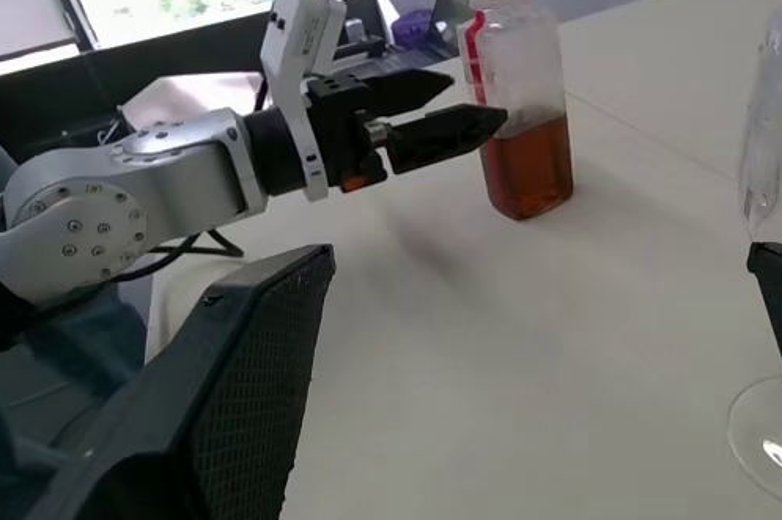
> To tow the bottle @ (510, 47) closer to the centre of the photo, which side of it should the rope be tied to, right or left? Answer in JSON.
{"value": "left"}
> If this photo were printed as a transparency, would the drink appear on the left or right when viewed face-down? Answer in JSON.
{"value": "left"}
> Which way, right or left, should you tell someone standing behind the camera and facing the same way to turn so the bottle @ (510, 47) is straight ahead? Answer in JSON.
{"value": "right"}
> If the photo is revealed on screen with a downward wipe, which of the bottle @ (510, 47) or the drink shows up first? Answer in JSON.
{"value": "the bottle"}
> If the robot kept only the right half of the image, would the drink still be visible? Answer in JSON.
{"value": "yes"}
